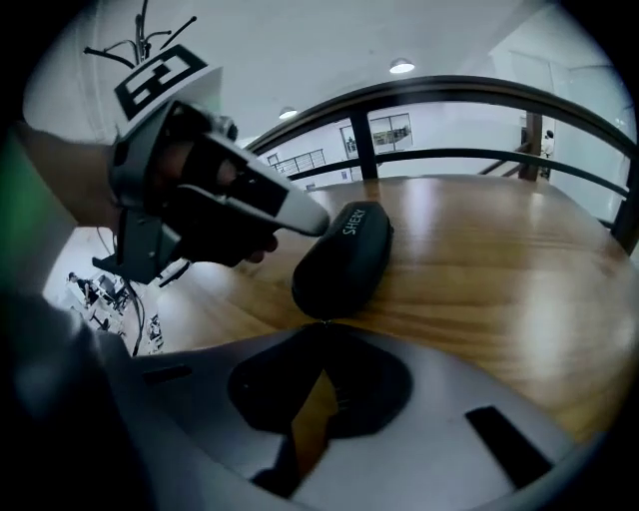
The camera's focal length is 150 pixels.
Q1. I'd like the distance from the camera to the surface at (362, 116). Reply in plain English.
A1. 39.7 centimetres.

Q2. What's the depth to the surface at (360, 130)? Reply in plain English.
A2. Somewhere near 43.2 centimetres.

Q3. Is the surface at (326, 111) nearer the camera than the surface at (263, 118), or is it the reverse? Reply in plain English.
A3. Going with the surface at (326, 111).

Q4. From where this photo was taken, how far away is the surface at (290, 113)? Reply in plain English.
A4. It's roughly 318.8 centimetres from the lens.

